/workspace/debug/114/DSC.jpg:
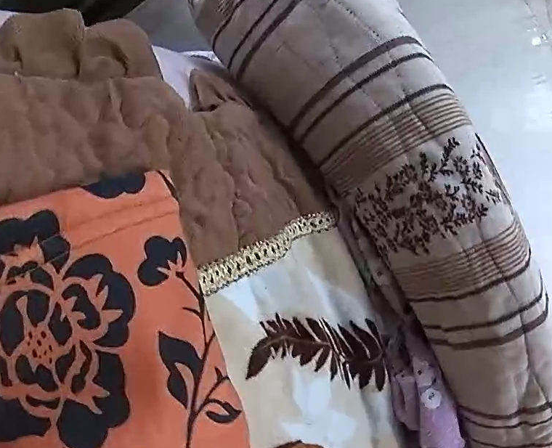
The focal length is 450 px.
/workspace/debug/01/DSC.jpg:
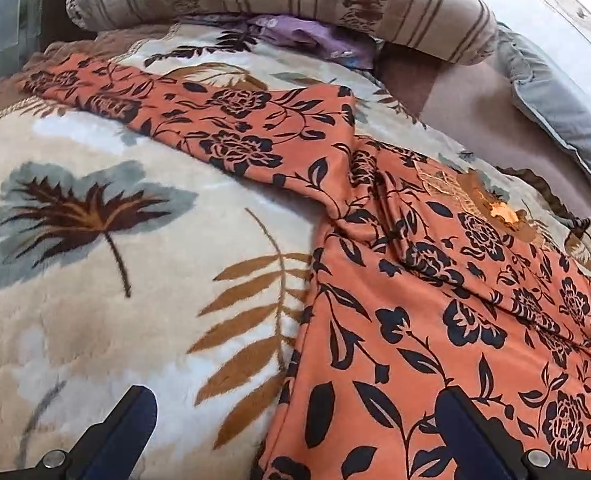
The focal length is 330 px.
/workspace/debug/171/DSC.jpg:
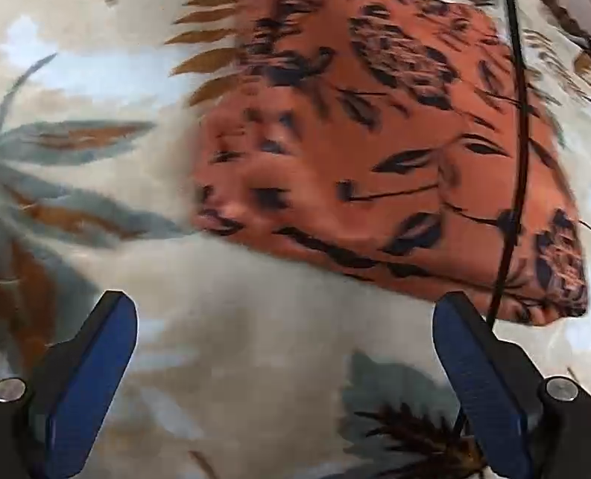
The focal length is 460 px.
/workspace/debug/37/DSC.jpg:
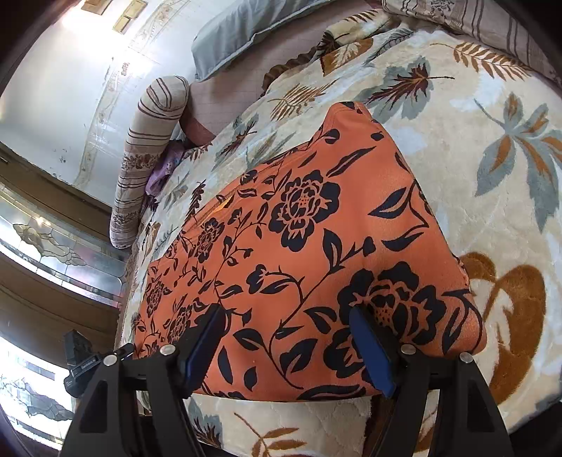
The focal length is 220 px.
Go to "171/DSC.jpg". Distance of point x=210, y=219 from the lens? ~186 mm
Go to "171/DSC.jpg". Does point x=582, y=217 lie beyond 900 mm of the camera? Nope
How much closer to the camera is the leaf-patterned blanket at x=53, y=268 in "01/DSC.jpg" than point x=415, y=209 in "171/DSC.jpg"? 51 mm
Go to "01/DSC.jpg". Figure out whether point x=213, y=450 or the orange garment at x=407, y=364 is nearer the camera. Point x=213, y=450
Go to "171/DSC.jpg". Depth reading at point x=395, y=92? ~217 mm
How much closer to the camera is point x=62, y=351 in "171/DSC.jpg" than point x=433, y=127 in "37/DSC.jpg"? 66 mm
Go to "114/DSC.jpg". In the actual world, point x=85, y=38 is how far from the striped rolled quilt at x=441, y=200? ~234 mm
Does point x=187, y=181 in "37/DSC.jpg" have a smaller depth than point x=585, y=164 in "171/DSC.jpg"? Nope
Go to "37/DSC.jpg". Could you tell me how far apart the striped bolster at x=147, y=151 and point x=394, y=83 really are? ~646 mm
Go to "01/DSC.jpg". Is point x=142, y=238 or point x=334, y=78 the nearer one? Point x=142, y=238
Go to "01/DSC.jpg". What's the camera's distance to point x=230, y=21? ~477 mm
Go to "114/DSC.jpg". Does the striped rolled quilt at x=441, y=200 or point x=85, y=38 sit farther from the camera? The striped rolled quilt at x=441, y=200
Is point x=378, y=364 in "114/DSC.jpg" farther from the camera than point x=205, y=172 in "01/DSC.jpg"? Yep
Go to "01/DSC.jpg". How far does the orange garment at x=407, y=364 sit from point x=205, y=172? ~193 mm
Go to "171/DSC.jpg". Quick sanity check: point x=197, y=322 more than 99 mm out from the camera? Yep
